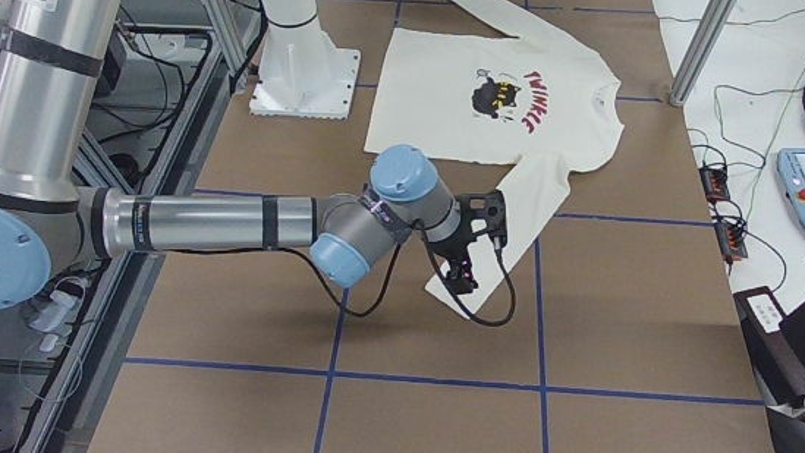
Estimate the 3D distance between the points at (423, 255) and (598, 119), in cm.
61.3
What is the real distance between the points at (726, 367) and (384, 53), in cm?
116.2
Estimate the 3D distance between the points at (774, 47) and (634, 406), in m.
1.401
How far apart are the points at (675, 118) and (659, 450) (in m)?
0.851
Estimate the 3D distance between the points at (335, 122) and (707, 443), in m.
1.079
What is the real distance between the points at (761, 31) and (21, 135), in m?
2.032
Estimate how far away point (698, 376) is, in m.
1.024
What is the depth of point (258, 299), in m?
1.112
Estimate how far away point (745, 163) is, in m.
1.462
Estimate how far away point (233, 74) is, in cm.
143.3
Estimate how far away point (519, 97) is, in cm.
145.8
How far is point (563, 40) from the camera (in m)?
1.599
